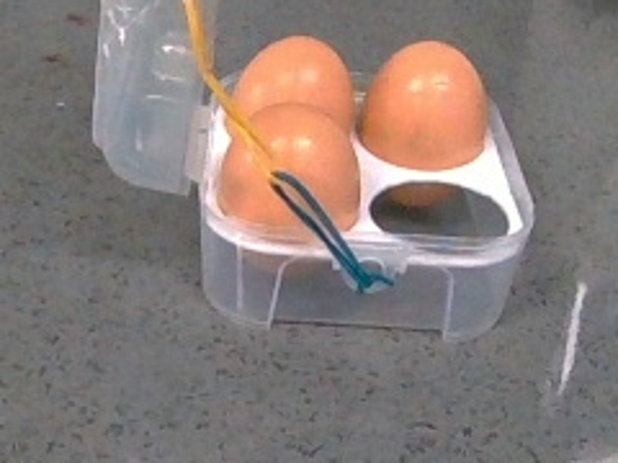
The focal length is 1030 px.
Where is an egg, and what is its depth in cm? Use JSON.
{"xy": [297, 70], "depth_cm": 33.3}
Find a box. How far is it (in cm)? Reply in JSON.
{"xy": [451, 253], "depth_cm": 29.5}
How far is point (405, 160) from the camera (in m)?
0.328
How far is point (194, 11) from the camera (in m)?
0.264
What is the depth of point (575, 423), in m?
0.287
